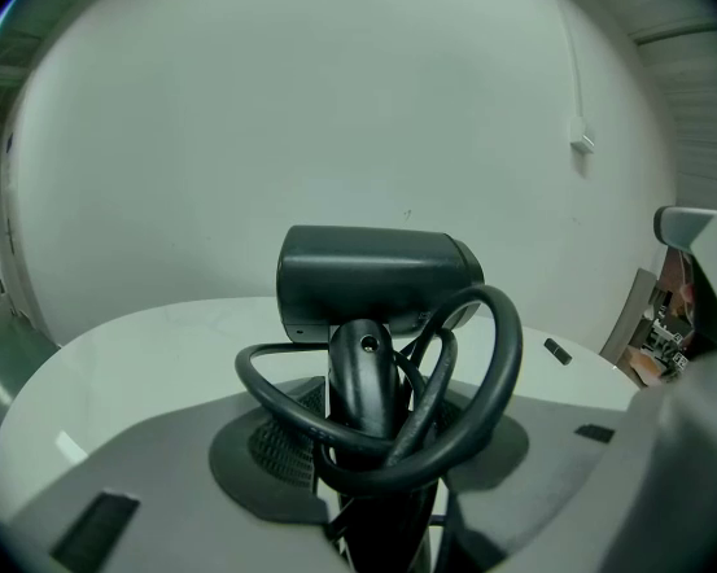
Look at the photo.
| farther item, the hair dryer at (x=377, y=283) vs the surface at (x=241, y=187) | surface at (x=241, y=187) |
| the surface at (x=368, y=145) distance from lens (cm) | 34 |
| distance camera to the surface at (x=385, y=424) (cm) | 9 |
| true distance the hair dryer at (x=377, y=283) to the surface at (x=235, y=337) (cm) | 32 |
| the surface at (x=235, y=337) z-depth (cm) | 31 |
| camera range to the surface at (x=236, y=292) (cm) | 46 |
| viewer distance to the surface at (x=245, y=121) (cm) | 31 |
